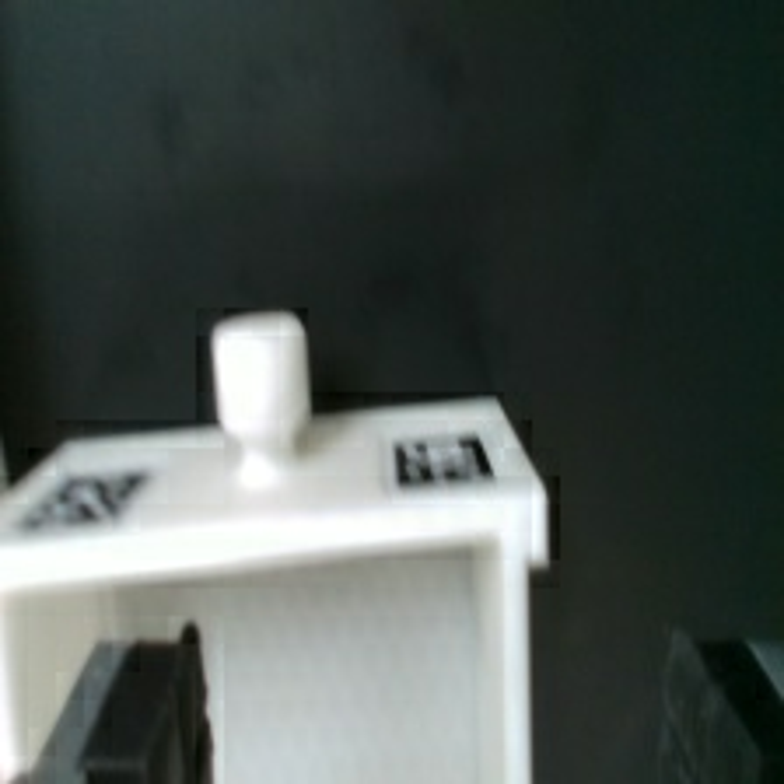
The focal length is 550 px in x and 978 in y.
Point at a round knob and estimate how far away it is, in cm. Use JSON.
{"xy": [260, 362], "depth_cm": 11.1}
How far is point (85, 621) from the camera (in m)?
0.143
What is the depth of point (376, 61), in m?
0.133
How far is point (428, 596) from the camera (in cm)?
15.5
